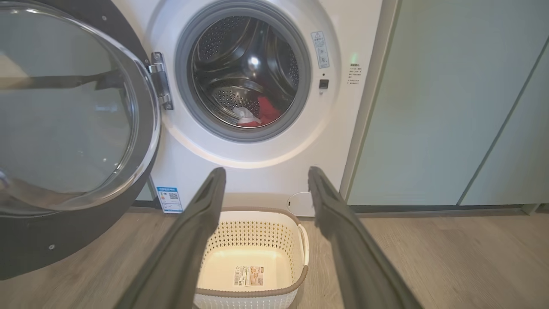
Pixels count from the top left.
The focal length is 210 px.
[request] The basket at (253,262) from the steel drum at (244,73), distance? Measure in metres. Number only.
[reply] 0.53
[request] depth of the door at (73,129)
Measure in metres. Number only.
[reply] 0.34
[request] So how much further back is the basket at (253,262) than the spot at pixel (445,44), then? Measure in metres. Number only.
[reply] 0.14
